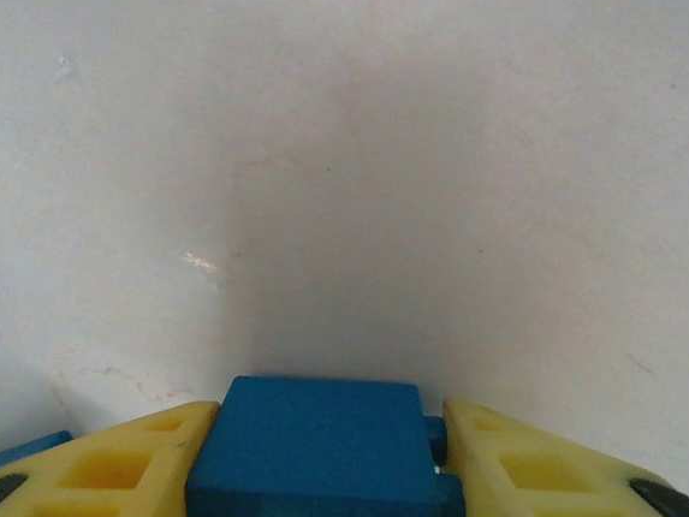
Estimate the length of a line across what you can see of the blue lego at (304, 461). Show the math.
True span: about 3.9 cm
Endpoints: (195, 461), (433, 461)
Apparent span = 433 - 195 = 238 px
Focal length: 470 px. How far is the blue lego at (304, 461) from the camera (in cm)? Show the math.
Depth = focal length * true span / apparent span = 470 * 3.9 / 238 = 7.7 cm
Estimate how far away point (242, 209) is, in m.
0.09
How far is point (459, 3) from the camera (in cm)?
7.8
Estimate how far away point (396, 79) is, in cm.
8.3
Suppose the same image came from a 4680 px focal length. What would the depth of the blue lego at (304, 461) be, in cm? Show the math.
Depth = focal length * true span / apparent span = 4680 * 3.9 / 238 = 76.7 cm
